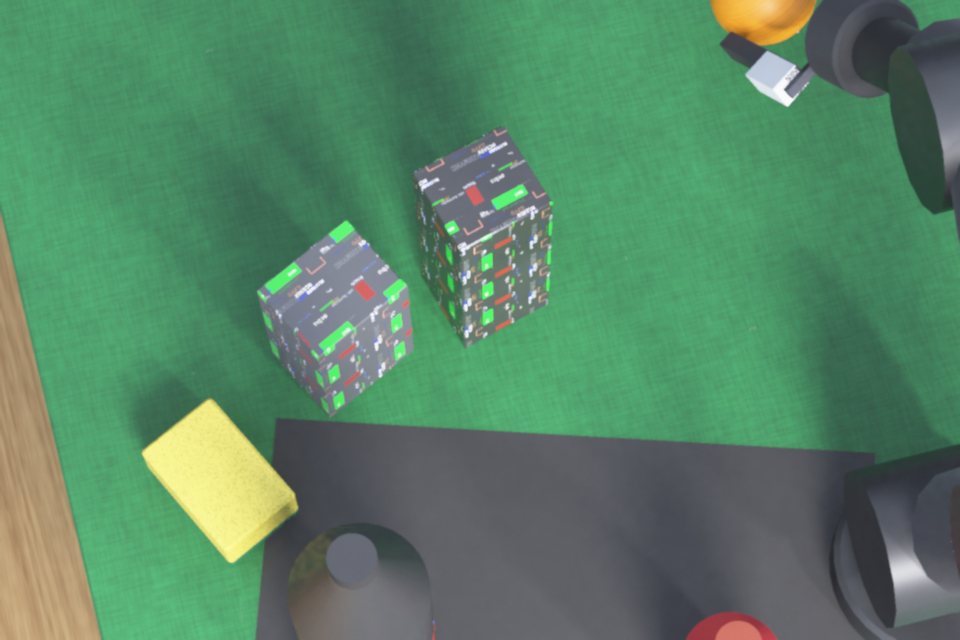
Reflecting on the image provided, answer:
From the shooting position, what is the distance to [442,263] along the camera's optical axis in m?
1.797

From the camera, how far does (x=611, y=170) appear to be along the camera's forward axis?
6.354 feet

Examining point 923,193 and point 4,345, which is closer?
point 923,193

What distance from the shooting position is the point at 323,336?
175.5cm

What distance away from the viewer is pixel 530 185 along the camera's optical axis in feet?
5.661

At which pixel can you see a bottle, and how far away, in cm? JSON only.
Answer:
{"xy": [360, 587], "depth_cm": 151.9}

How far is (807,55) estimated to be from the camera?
179.7 centimetres

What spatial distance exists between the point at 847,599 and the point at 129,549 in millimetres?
506

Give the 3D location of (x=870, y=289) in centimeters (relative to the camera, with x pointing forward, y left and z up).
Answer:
(190.1, -28.7, 2.2)

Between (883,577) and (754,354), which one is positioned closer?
(883,577)

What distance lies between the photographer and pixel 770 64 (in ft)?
5.999

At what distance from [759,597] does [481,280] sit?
29.9cm

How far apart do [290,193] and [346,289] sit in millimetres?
188

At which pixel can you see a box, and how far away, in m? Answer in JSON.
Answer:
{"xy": [337, 318], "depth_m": 1.759}

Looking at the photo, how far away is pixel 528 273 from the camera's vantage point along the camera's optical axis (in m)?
1.818

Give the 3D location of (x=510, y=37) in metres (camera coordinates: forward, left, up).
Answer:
(1.976, -0.023, 0.216)

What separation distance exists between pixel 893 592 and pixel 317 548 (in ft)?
1.264

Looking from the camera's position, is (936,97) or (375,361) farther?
(375,361)

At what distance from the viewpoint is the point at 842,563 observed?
5.880 feet
